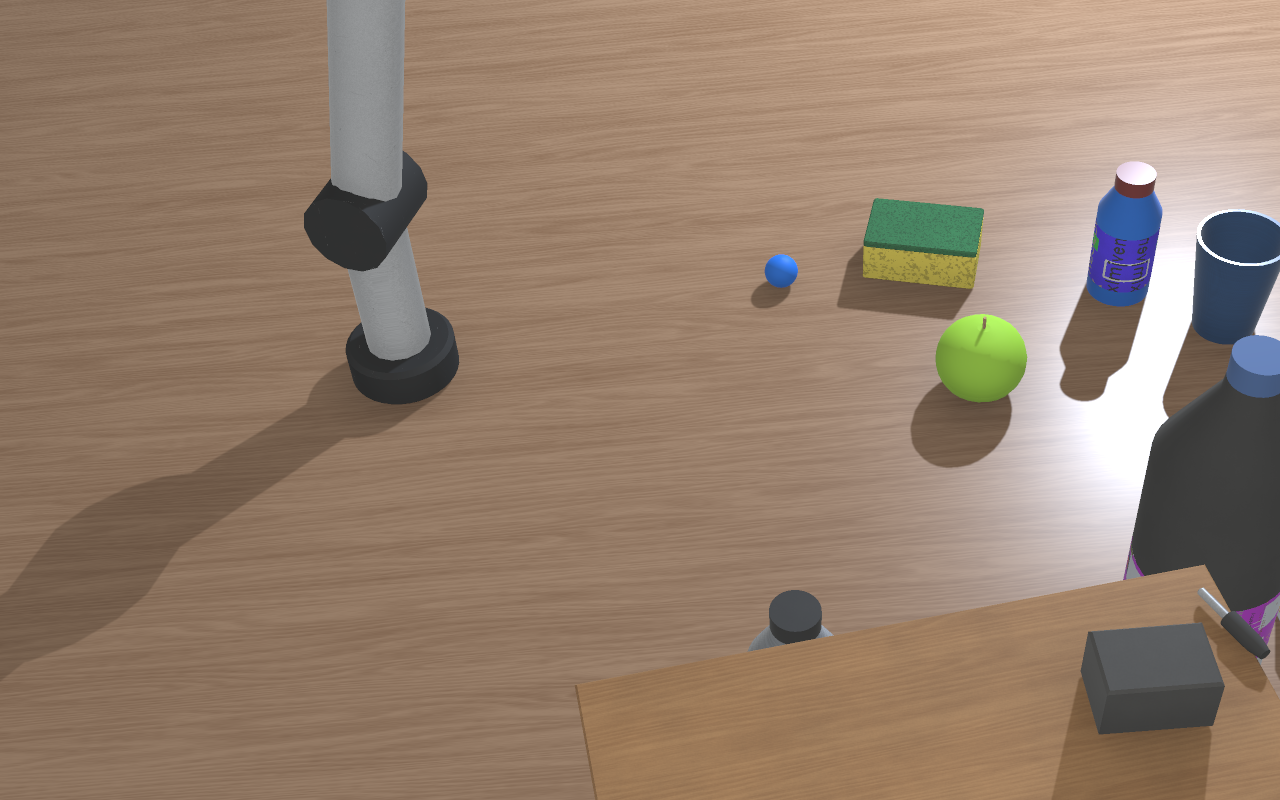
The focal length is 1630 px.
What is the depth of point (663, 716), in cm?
70.4
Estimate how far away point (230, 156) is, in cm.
156.6
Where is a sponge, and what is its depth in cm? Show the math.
Position in the image: (923, 243)
Endpoints: (865, 236), (979, 248)
Span in the image = √((979 − 865)² + (248 − 236)²) = 115 px
Real span ≈ 9.3 cm
Distance from the camera = focal length × real span ÷ span in the image = 1630 × 9.3 ÷ 115 = 131.8 cm
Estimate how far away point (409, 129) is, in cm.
157.5
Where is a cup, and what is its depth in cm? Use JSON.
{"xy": [1231, 284], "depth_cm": 123.0}
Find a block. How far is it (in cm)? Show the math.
Position in the image: (1151, 678)
Endpoints: (1084, 683), (1219, 673)
Span in the image = √((1219 − 1084)² + (683 − 673)²) = 135 px
Real span ≈ 5.4 cm
Distance from the camera = focal length × real span ÷ span in the image = 1630 × 5.4 ÷ 135 = 65.2 cm
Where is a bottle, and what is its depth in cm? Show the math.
Position in the image: (1125, 237)
Endpoints: (1114, 305), (1138, 162)
Span in the image = √((1138 − 1114)² + (305 − 162)²) = 145 px
Real span ≈ 12.1 cm
Distance from the camera = focal length × real span ÷ span in the image = 1630 × 12.1 ÷ 145 = 136.0 cm
